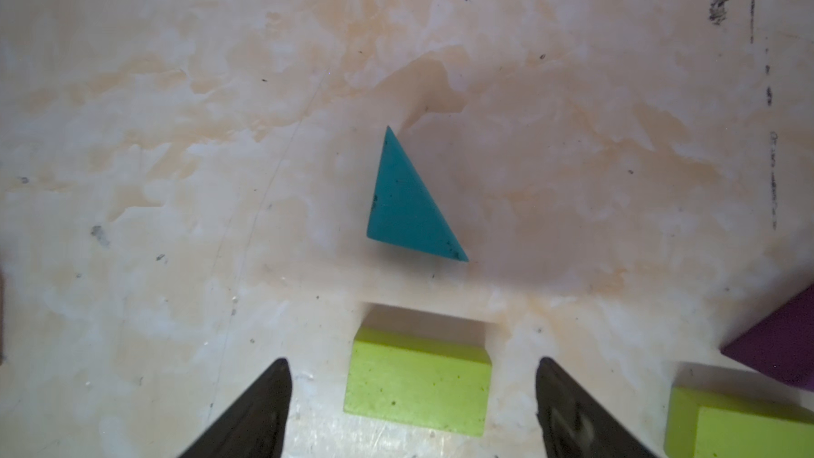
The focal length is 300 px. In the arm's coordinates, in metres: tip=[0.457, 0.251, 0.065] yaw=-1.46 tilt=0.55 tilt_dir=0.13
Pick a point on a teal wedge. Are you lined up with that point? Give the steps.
Teal wedge: pixel (406, 202)
Where the gripper would land: (411, 338)
Offset right in the image ≈ -0.001 m
Offset up in the image ≈ 0.053 m
Image right, in the arm's axes = (cos(yaw), sin(yaw)) = (cos(-1.46), sin(-1.46)) = (0.111, -0.994)
Image up, in the arm's axes = (-sin(yaw), cos(yaw)) = (0.994, 0.111)
Move = offset right × image right + offset up × image up = -0.001 × (0.111, -0.994) + 0.053 × (0.994, 0.111) = (0.053, 0.007) m
Target = tip + move = (0.457, 0.251) + (0.053, 0.007) = (0.510, 0.258) m
Length of the move = √(0.053² + 0.007²) = 0.053 m
Lined up (within 0.02 m)? 0.053 ≥ 0.02, so no
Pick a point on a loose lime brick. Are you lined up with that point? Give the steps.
Loose lime brick: pixel (418, 381)
Where the gripper would land: (411, 338)
Offset right in the image ≈ 0.003 m
Offset up in the image ≈ -0.014 m
Image right, in the arm's axes = (cos(yaw), sin(yaw)) = (cos(-1.46), sin(-1.46)) = (0.111, -0.994)
Image up, in the arm's axes = (-sin(yaw), cos(yaw)) = (0.994, 0.111)
Move = offset right × image right + offset up × image up = 0.003 × (0.111, -0.994) + (-0.014) × (0.994, 0.111) = (-0.014, -0.005) m
Target = tip + move = (0.457, 0.251) + (-0.014, -0.005) = (0.443, 0.246) m
Length of the move = √((-0.014)² + (-0.005)²) = 0.015 m
Lined up (within 0.02 m)? 0.015 < 0.02, so yes
